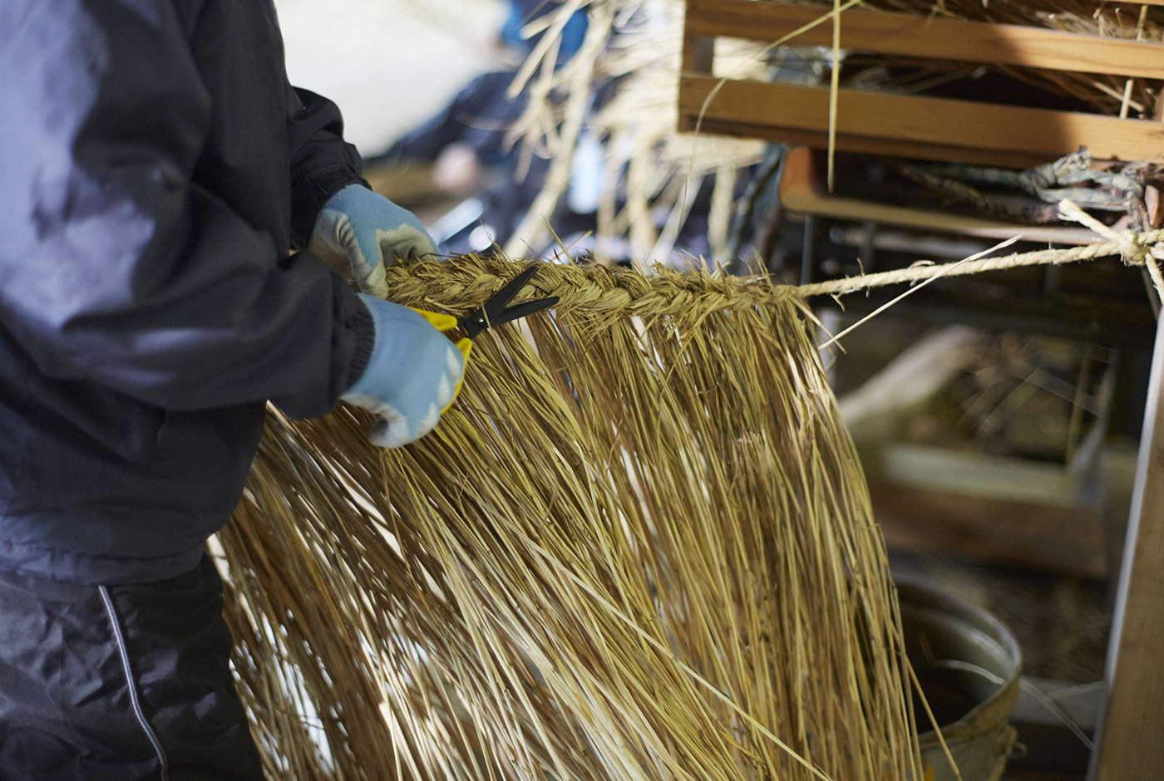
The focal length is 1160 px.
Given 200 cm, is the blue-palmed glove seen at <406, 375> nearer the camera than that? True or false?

true

